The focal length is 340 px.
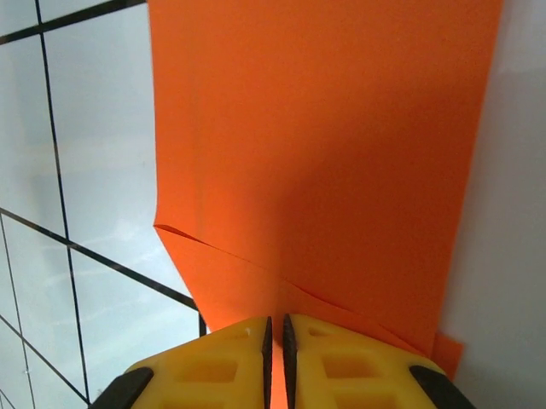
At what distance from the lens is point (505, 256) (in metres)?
0.061

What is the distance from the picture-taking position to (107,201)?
140mm

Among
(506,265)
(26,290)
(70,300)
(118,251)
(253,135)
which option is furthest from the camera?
(26,290)

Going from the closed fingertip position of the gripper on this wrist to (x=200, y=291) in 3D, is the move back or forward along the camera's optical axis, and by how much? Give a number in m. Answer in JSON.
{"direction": "forward", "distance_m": 0.019}

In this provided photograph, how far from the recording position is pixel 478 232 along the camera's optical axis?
6.2 cm

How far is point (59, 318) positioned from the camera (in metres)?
0.200

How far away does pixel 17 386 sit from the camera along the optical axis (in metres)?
0.289

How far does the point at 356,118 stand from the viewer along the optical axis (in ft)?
0.232

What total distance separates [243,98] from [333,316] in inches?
2.34

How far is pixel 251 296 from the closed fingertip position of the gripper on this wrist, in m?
0.013

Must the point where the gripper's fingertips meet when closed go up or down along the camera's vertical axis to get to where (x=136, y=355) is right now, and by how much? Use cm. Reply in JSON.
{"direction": "down", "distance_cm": 3.2}

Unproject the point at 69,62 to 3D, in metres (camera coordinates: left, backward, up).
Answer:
(0.084, -0.138, 0.060)

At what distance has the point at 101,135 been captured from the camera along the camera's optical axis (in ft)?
0.439

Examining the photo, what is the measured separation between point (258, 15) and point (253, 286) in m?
0.071

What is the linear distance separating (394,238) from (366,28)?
0.043m

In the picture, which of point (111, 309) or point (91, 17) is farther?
point (111, 309)

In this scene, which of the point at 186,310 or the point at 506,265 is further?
the point at 186,310

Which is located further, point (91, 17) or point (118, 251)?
point (118, 251)

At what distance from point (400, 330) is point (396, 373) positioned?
1.4 cm

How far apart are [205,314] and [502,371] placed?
8.3 cm

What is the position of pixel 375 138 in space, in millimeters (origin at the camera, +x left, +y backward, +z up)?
(-21, -69, 14)

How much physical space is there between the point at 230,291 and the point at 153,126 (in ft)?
0.198

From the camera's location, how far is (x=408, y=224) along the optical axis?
0.224 ft

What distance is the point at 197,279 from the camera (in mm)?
112

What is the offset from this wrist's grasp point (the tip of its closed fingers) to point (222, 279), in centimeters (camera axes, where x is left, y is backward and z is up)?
(1.8, -1.2, 1.2)

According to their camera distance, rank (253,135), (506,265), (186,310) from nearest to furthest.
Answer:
(506,265) < (253,135) < (186,310)

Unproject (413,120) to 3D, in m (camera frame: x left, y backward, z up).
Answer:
(-0.027, -0.064, 0.017)
